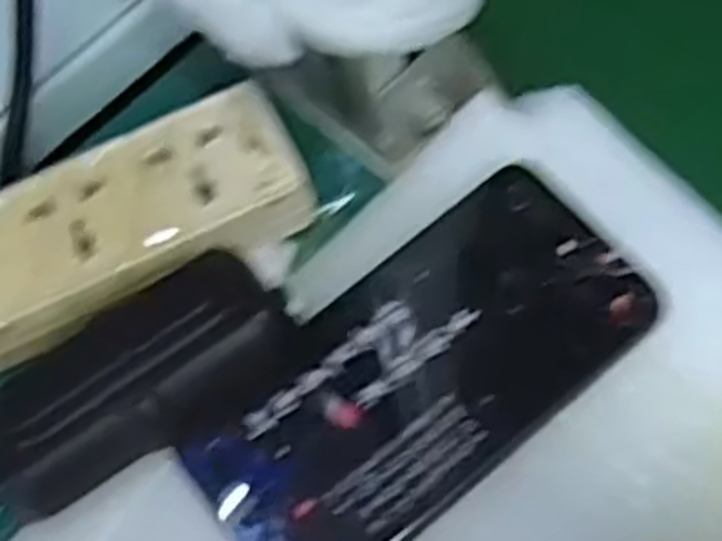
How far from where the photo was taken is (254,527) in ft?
1.030

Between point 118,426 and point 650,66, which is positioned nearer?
point 118,426

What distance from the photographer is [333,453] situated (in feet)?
1.052

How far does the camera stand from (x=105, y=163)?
36.3 centimetres

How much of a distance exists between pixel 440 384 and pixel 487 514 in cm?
4.3

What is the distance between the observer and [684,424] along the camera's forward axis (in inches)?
12.57

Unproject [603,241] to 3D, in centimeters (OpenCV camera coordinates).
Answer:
(8.1, -1.0, 33.8)

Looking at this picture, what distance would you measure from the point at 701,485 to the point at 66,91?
268 mm

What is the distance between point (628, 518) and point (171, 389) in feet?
0.486

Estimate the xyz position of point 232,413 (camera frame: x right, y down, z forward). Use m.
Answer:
(-0.041, 0.046, 0.326)

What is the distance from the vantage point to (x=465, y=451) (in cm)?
31.7

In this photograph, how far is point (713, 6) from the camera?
843mm

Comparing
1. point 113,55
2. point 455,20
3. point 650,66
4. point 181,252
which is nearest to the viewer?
point 455,20

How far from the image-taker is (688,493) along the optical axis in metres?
0.314

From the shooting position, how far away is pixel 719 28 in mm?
841

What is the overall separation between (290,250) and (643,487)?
0.478ft

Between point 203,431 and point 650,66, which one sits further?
point 650,66

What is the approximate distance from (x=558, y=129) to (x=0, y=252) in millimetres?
197

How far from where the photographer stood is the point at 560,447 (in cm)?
32.2

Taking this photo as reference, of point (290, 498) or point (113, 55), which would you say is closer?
point (290, 498)

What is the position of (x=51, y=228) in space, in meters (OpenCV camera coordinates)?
(-0.106, -0.014, 0.351)

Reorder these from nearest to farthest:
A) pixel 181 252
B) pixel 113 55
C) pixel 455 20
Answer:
pixel 455 20 < pixel 181 252 < pixel 113 55

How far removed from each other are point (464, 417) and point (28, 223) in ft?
0.537
